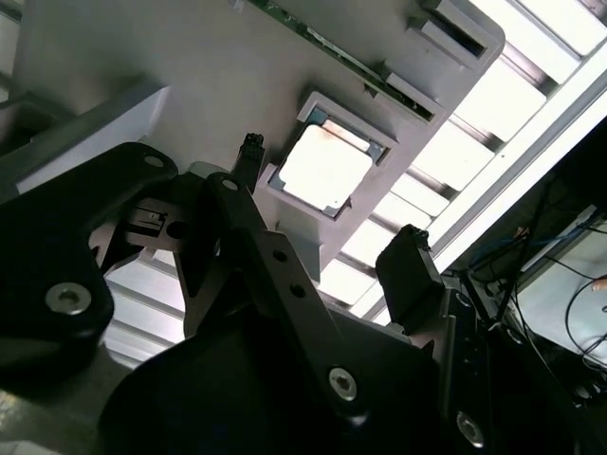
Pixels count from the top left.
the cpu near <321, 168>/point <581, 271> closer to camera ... cpu near <321, 168>
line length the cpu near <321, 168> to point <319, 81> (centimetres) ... 4.7
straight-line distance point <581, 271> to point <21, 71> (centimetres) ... 142.5
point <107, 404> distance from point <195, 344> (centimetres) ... 1.6
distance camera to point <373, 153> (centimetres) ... 21.3
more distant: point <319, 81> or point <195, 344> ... point <319, 81>
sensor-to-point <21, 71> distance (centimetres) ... 20.4
